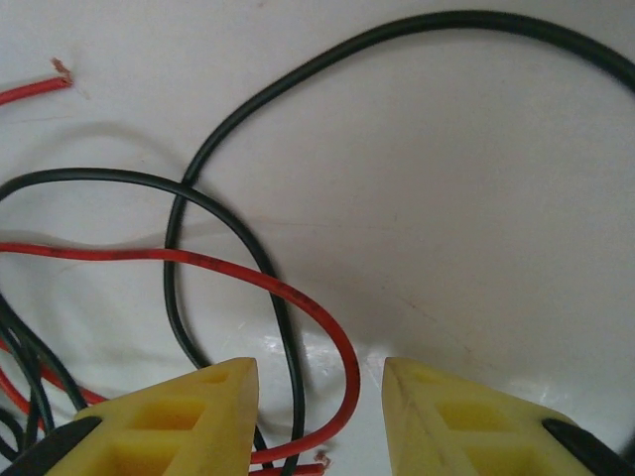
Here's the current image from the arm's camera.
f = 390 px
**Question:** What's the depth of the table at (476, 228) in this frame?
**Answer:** 3.4 inches

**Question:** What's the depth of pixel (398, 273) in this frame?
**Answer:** 3.7 inches

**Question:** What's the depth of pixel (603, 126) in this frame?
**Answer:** 2.9 inches

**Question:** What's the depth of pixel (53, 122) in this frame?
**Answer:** 4.5 inches

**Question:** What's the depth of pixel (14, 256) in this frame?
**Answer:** 5.3 inches

